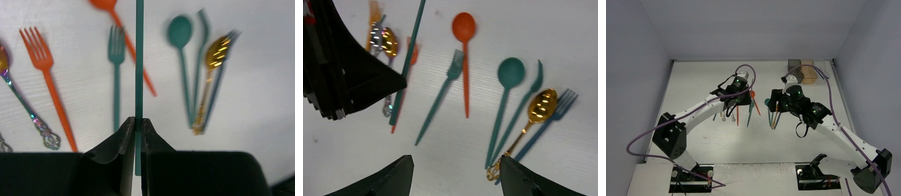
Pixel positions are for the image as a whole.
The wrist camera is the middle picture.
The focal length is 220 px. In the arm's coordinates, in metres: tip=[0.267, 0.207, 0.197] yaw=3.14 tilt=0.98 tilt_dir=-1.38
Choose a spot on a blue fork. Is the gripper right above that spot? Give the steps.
Blue fork: pixel (552, 118)
Spot straight below the gripper: (492, 154)
Error right in the picture ≈ 0.089 m
Error up in the picture ≈ 0.052 m
Picture right, in the arm's axes = (cos(yaw), sin(yaw)) = (cos(3.14), sin(3.14)) = (-1.000, 0.002)
Picture up, in the arm's axes = (-sin(yaw), cos(yaw)) = (-0.002, -1.000)
Move = error right × picture right + error up × picture up = 0.089 × (-1.000, 0.002) + 0.052 × (-0.002, -1.000) = (-0.089, -0.052) m
Target = tip + move = (0.267, 0.207) + (-0.089, -0.052) = (0.178, 0.155) m
Distance to move = √((-0.089)² + (-0.052)²) = 0.103 m
Lined up (within 0.02 m)? 0.103 ≥ 0.02, so no
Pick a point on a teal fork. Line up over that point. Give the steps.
Teal fork: pixel (441, 98)
Spot straight below the gripper: (492, 154)
Error right in the picture ≈ -0.085 m
Error up in the picture ≈ 0.097 m
Picture right, in the arm's axes = (cos(yaw), sin(yaw)) = (cos(3.14), sin(3.14)) = (-1.000, 0.002)
Picture up, in the arm's axes = (-sin(yaw), cos(yaw)) = (-0.002, -1.000)
Move = error right × picture right + error up × picture up = -0.085 × (-1.000, 0.002) + 0.097 × (-0.002, -1.000) = (0.085, -0.097) m
Target = tip + move = (0.267, 0.207) + (0.085, -0.097) = (0.352, 0.110) m
Distance to move = √(0.085² + (-0.097)²) = 0.129 m
Already lined up (within 0.02 m)? 0.129 ≥ 0.02, so no
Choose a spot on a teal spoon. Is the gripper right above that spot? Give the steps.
Teal spoon: pixel (503, 103)
Spot straight below the gripper: (492, 154)
Error right in the picture ≈ 0.020 m
Error up in the picture ≈ 0.079 m
Picture right, in the arm's axes = (cos(yaw), sin(yaw)) = (cos(3.14), sin(3.14)) = (-1.000, 0.002)
Picture up, in the arm's axes = (-sin(yaw), cos(yaw)) = (-0.002, -1.000)
Move = error right × picture right + error up × picture up = 0.020 × (-1.000, 0.002) + 0.079 × (-0.002, -1.000) = (-0.020, -0.079) m
Target = tip + move = (0.267, 0.207) + (-0.020, -0.079) = (0.247, 0.128) m
Distance to move = √((-0.020)² + (-0.079)²) = 0.081 m
Lined up (within 0.02 m)? 0.081 ≥ 0.02, so no
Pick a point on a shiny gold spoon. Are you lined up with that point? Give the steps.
Shiny gold spoon: pixel (531, 120)
Spot straight below the gripper: (492, 154)
Error right in the picture ≈ 0.059 m
Error up in the picture ≈ 0.051 m
Picture right, in the arm's axes = (cos(yaw), sin(yaw)) = (cos(3.14), sin(3.14)) = (-1.000, 0.002)
Picture up, in the arm's axes = (-sin(yaw), cos(yaw)) = (-0.002, -1.000)
Move = error right × picture right + error up × picture up = 0.059 × (-1.000, 0.002) + 0.051 × (-0.002, -1.000) = (-0.059, -0.051) m
Target = tip + move = (0.267, 0.207) + (-0.059, -0.051) = (0.208, 0.156) m
Distance to move = √((-0.059)² + (-0.051)²) = 0.078 m
Lined up (within 0.02 m)? 0.078 ≥ 0.02, so no
